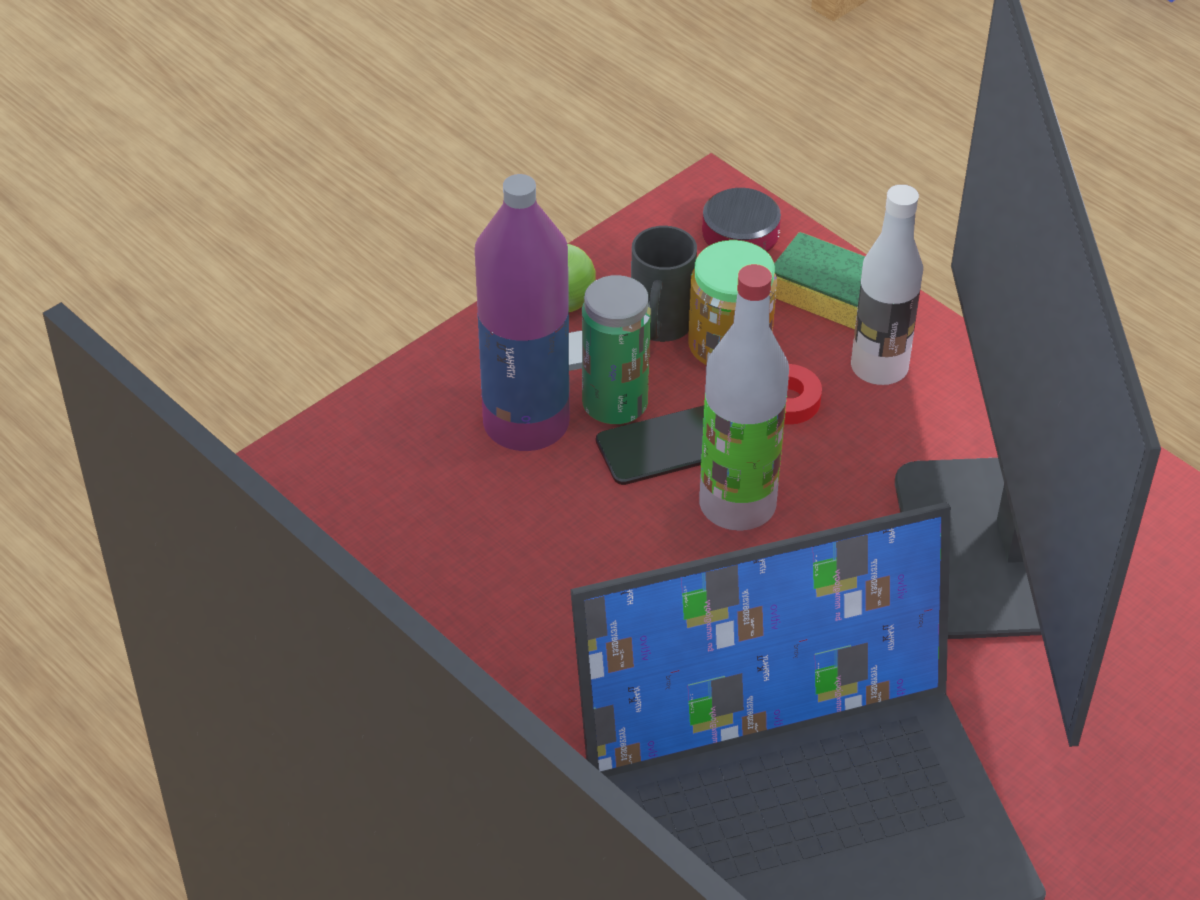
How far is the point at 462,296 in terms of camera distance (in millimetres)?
3679

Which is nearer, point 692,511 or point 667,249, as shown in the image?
point 692,511

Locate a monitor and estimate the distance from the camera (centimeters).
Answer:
(1038, 393), 193.2 centimeters

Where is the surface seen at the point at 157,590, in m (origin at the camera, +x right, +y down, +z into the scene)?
(-0.420, 0.133, 2.114)

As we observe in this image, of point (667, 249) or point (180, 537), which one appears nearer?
point (180, 537)

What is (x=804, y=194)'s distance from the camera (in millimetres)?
3858

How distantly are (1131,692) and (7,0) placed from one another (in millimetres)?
2928

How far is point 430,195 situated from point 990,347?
1893mm

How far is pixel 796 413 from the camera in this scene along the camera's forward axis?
2.249 metres

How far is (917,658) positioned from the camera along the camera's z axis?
198.5 cm

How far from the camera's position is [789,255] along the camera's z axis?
2375mm

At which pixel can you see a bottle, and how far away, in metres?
[523,322], 2.102 metres

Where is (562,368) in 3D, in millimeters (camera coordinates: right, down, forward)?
(-37, -80, 2178)

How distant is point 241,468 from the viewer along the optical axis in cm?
182.2

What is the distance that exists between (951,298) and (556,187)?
71.3 centimetres

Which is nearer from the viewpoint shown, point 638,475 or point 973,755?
point 973,755

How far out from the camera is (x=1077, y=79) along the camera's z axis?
4079mm

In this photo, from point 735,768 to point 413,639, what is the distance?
390mm

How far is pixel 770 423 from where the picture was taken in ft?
6.766
